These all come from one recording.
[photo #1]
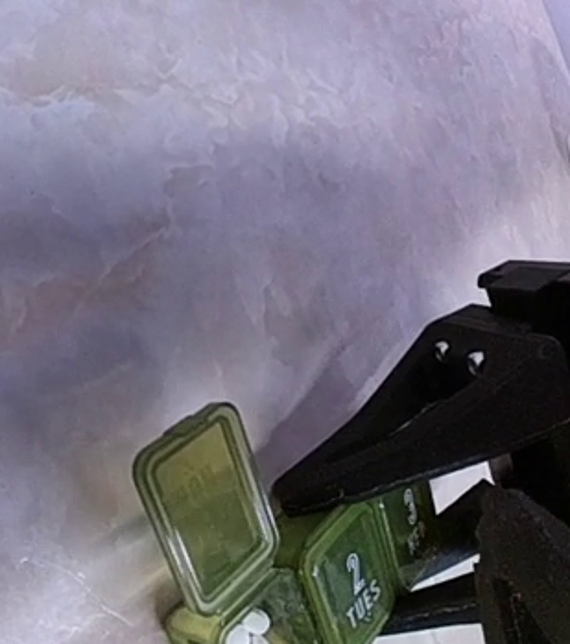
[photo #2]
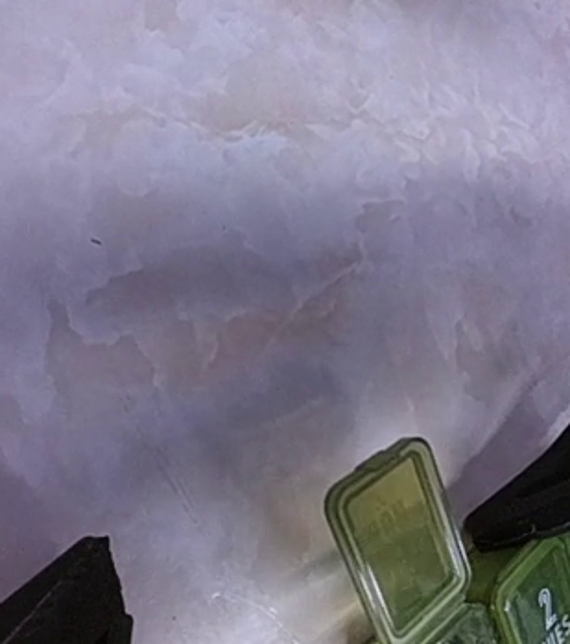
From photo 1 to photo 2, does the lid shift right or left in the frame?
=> right
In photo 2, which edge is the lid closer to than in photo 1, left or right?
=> right
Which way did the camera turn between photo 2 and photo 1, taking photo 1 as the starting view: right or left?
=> left
